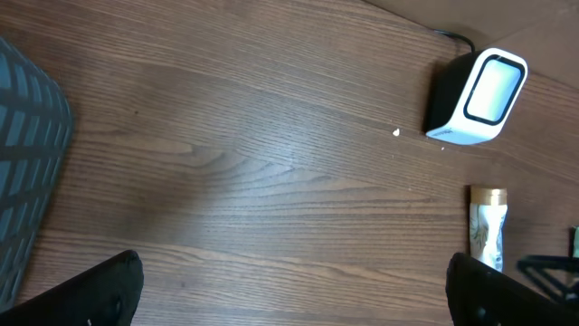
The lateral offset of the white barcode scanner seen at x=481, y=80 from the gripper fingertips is 24.9 centimetres right.
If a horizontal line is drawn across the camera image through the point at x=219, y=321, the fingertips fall above it.
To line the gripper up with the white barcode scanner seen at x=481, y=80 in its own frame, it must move 0.3 centimetres up.
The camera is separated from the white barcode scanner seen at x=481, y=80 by 38.0 centimetres.
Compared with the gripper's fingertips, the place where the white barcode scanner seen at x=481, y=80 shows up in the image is higher.
